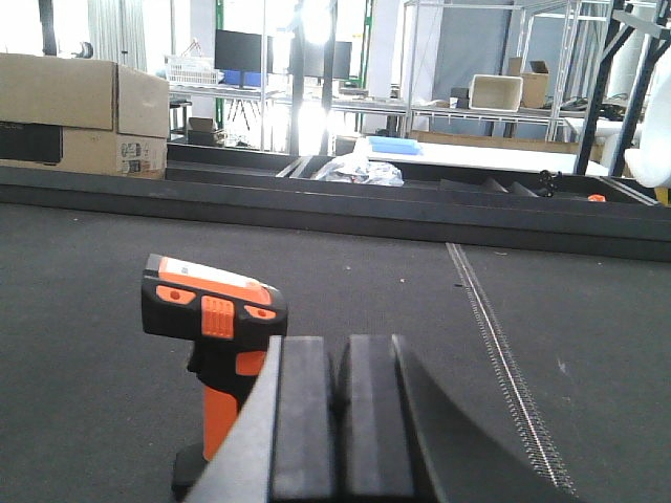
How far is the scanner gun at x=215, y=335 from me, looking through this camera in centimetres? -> 34.5 cm
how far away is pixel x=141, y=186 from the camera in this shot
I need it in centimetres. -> 103.8 cm
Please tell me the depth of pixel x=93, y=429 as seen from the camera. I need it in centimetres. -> 46.7 cm
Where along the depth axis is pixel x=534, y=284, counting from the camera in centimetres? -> 84.4 cm
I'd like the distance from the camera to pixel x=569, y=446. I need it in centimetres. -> 48.4 cm
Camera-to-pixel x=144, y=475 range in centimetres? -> 42.0 cm
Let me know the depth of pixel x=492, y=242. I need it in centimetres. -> 100.7 cm
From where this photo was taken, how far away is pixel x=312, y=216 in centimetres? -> 102.5 cm
